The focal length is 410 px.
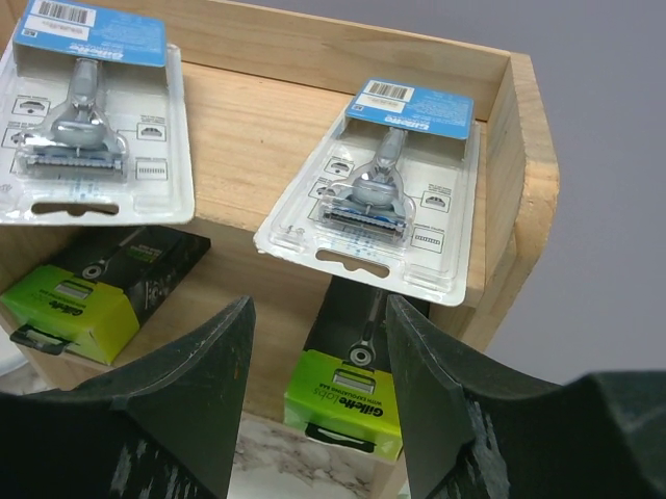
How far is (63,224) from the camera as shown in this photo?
0.613 feet

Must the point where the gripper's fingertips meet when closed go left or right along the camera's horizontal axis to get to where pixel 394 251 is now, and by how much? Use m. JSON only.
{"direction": "right", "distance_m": 0.035}

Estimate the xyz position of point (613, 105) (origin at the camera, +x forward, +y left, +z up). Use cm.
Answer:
(35.1, -24.1, 12.7)

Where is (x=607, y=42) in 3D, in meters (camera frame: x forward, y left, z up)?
(0.327, -0.220, 0.170)

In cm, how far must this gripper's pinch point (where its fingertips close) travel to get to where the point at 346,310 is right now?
23.3

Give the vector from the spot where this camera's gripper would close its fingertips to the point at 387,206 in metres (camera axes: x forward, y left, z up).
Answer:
(0.063, -0.033, 0.043)

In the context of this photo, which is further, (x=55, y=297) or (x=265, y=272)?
(x=265, y=272)

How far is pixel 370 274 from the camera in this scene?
0.628ft

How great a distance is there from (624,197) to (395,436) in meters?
0.314

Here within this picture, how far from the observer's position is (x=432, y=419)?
8.3cm

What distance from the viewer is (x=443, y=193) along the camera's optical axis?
0.241 m

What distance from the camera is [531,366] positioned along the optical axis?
1.893 feet

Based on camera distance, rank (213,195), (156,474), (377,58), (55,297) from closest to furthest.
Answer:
(156,474) → (213,195) → (377,58) → (55,297)

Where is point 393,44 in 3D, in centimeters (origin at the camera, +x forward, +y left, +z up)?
(30.7, -4.4, 15.7)

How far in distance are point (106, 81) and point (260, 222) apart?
0.144 metres

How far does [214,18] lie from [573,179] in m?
0.359

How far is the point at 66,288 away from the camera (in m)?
0.369

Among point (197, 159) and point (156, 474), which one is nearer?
point (156, 474)

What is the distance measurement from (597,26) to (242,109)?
11.41 inches

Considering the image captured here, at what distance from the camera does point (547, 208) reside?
0.169 metres

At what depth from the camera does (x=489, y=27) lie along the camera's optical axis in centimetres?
34.8

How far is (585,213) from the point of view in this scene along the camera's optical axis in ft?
1.357

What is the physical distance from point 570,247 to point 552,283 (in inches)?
2.23

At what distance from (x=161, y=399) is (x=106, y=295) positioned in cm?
34.4

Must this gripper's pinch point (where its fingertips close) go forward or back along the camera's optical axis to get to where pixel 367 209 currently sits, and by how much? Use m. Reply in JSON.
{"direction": "forward", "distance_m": 0.062}

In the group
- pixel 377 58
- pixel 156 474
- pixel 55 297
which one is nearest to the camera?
pixel 156 474
